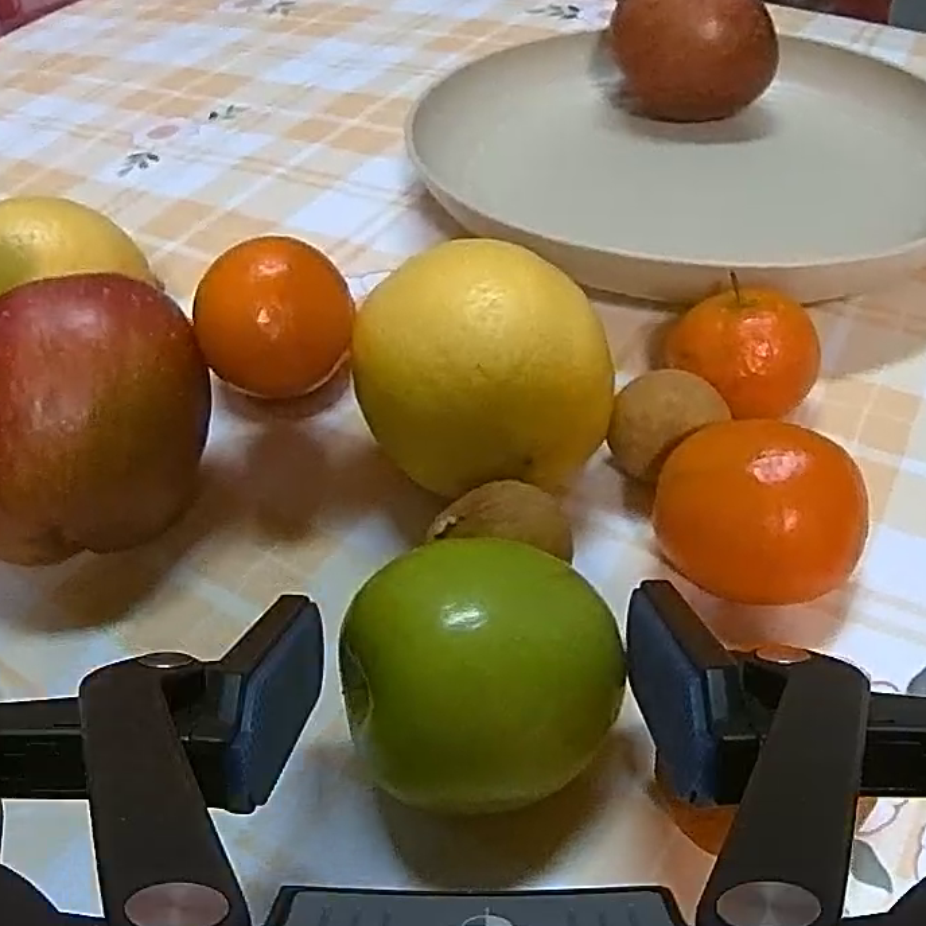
Question: If this image had been mistakenly mirrored left-to-right, on which side of the red apple at column 67, row 415 would the orange mandarin at column 761, row 509 appear, right or left?
Answer: Left.

Question: Looking from the camera, on which side of the red apple at column 67, row 415 would you find the green apple at column 482, row 670, right or left?
Answer: Right.

Question: Turn the photo upside down with a half-turn. Is the orange mandarin at column 761, row 509 then to the left or right of the yellow citrus?
Answer: Left.

Question: With equal real widths, which would appear wider in the image: the green apple at column 482, row 670 or the red apple at column 67, row 415?
Answer: The green apple.

